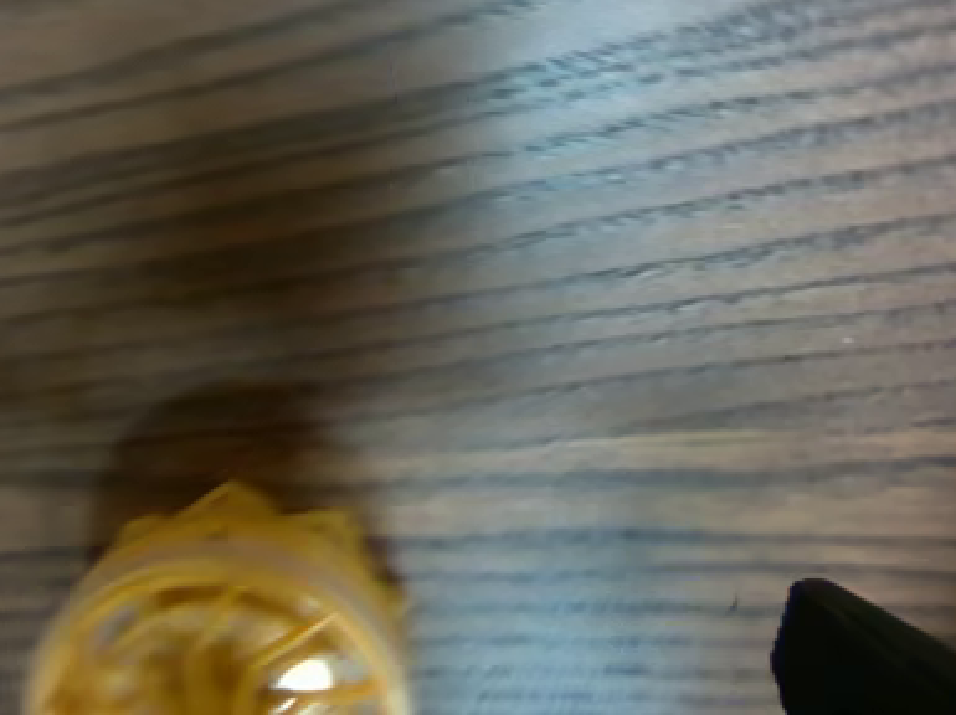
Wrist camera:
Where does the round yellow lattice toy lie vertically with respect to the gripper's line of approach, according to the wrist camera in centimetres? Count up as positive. -1.0
